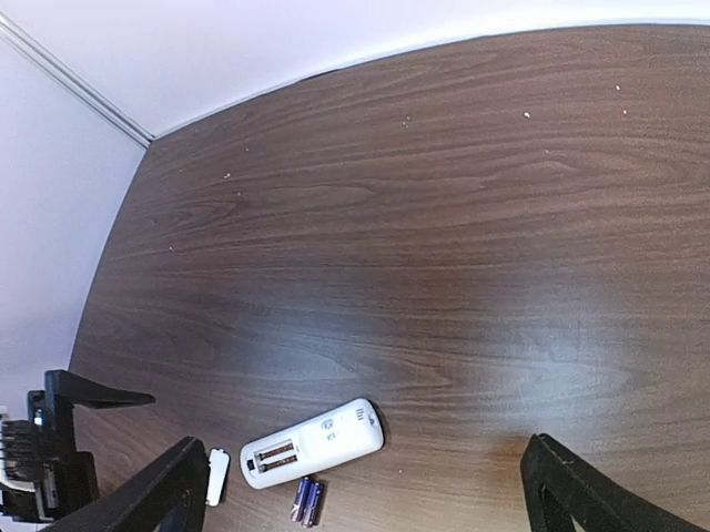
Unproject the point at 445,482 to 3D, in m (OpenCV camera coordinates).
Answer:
(0.065, 0.166, 0.248)

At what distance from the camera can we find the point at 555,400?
239 mm

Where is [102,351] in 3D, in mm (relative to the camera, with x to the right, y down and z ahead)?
(-432, 148, 518)

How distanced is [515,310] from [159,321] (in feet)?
1.471

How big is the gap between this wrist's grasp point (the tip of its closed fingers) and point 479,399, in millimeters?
201

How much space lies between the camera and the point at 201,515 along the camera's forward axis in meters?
0.083

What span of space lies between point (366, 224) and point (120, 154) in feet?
2.329

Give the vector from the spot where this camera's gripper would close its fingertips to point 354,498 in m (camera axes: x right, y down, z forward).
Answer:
(-0.007, 0.140, 0.179)

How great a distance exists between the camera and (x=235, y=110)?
614 millimetres

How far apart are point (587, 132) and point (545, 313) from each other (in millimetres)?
190

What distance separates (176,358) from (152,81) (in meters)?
0.556

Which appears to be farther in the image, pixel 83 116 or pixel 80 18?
pixel 83 116

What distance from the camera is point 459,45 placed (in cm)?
43.4

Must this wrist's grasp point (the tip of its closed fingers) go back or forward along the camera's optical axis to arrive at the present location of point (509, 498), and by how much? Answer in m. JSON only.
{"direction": "forward", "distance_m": 0.131}

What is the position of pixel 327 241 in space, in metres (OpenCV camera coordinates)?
(-0.034, -0.024, 0.391)

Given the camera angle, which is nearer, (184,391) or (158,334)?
(184,391)

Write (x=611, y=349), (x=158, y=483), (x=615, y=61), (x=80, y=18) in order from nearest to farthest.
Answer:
(x=158, y=483) < (x=611, y=349) < (x=615, y=61) < (x=80, y=18)

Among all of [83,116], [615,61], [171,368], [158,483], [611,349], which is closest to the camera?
[158,483]

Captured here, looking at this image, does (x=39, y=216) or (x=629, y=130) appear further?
(x=39, y=216)

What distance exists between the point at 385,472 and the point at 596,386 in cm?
17.7

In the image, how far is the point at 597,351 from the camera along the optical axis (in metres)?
0.238

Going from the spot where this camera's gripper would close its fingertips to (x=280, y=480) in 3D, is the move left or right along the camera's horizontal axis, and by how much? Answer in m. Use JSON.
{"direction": "left", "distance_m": 0.073}

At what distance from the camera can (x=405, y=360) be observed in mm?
304

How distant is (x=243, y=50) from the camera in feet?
1.768

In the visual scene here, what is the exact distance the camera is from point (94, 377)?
19.86 inches

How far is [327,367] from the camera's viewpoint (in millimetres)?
332

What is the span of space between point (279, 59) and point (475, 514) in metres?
0.653
